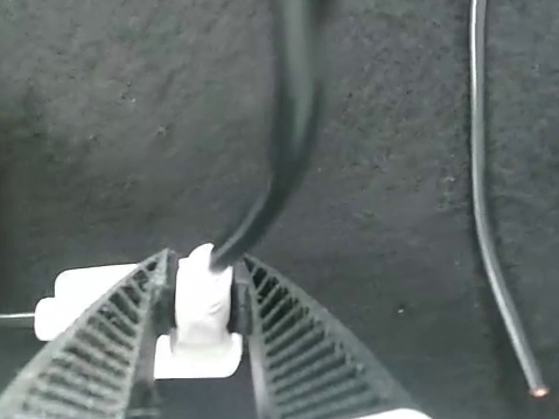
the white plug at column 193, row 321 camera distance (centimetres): 11.9
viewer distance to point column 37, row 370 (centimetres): 8.7
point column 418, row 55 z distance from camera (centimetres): 15.0
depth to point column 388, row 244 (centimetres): 14.8
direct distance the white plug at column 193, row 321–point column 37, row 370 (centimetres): 3.8
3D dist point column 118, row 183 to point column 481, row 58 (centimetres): 10.7
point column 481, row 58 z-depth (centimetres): 14.8
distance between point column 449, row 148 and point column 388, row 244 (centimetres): 3.1
